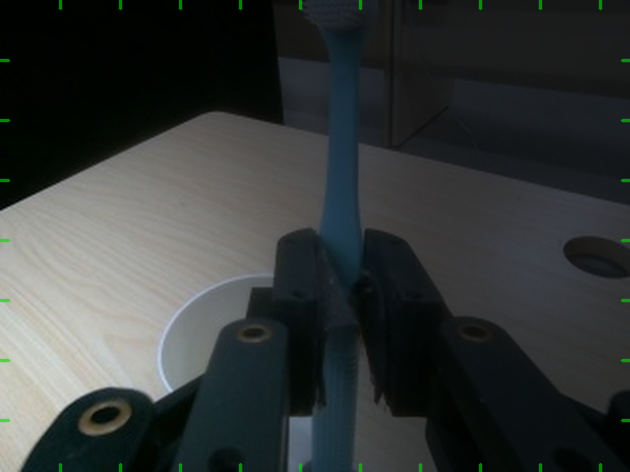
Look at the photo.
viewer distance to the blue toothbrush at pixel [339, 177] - 9.9 cm
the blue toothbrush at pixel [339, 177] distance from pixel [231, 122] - 54.9 cm
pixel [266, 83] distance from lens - 101.9 cm
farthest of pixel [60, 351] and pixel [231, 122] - pixel [231, 122]
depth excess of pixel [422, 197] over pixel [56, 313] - 8.4 cm
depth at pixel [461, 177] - 44.4 cm
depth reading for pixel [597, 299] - 30.3 cm
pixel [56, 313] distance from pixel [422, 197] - 34.0 cm
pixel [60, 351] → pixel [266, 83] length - 84.6 cm
